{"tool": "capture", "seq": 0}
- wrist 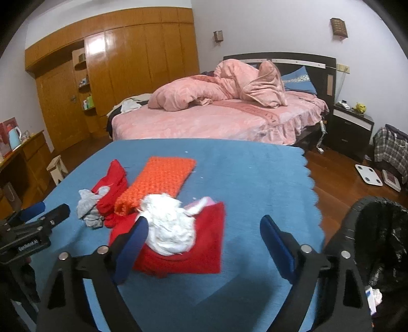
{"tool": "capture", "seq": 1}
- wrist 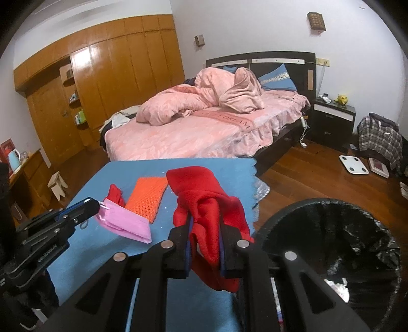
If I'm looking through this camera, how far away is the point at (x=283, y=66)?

In this image, the depth of the point at (x=283, y=66) is roughly 140.9cm.

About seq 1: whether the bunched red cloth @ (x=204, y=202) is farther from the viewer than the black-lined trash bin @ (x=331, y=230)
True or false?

false

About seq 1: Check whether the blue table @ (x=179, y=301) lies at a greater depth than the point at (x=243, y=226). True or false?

true

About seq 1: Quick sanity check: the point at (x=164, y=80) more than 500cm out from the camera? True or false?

false

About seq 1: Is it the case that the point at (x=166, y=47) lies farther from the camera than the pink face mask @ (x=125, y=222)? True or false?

true

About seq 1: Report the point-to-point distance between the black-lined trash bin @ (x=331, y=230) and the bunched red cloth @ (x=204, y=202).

Taking depth into account, the black-lined trash bin @ (x=331, y=230) and the bunched red cloth @ (x=204, y=202) are 33.4cm apart.

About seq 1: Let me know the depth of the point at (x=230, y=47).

The estimated depth of the point at (x=230, y=47) from the camera is 191.6cm.

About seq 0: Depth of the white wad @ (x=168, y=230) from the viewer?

Looking through the camera, the white wad @ (x=168, y=230) is about 12.4cm away.

